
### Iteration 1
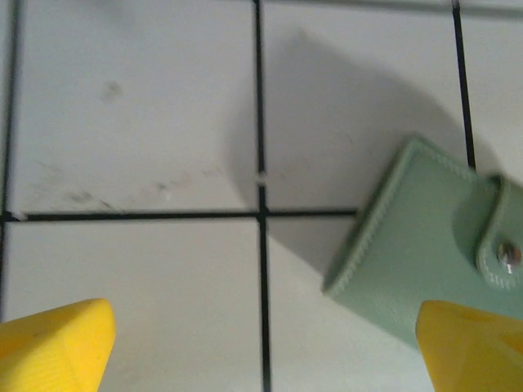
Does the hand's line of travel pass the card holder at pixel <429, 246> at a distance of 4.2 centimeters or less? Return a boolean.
false

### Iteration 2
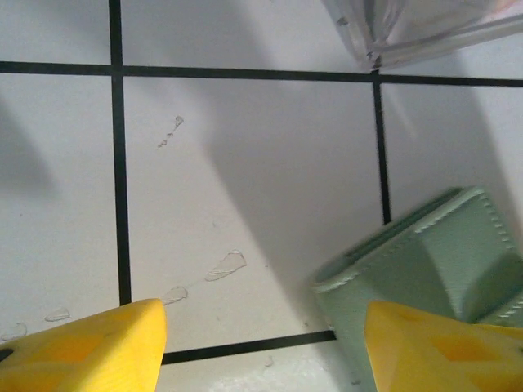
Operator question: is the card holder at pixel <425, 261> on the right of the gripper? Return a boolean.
true
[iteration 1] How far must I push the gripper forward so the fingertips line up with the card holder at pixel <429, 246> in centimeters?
3.5
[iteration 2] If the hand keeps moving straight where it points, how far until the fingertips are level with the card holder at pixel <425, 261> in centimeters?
2.9
